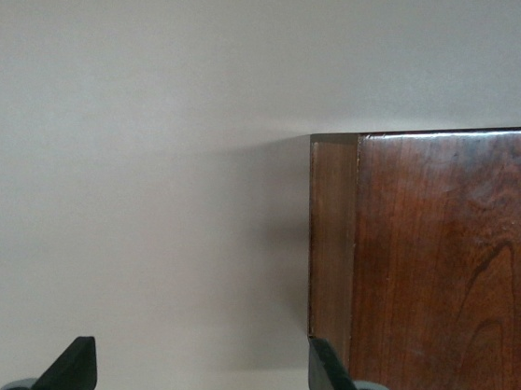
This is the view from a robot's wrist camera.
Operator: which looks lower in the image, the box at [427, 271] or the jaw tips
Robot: The jaw tips
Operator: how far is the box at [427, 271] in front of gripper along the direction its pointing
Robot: 0.216 meters
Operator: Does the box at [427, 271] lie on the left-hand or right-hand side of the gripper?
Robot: Right
